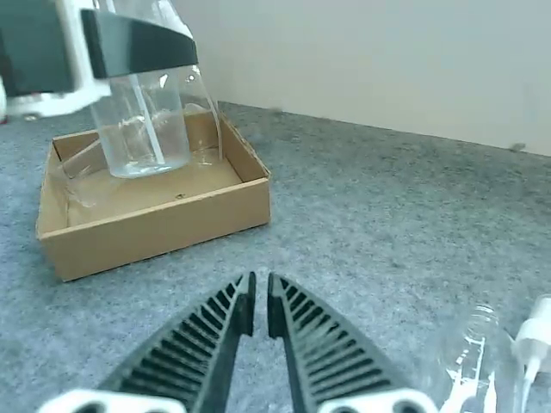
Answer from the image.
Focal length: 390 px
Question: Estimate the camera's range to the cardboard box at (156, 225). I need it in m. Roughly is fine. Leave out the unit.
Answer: 0.26

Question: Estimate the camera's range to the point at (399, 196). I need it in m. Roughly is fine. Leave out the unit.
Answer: 0.33

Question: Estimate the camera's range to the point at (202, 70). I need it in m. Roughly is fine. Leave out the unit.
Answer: 0.51

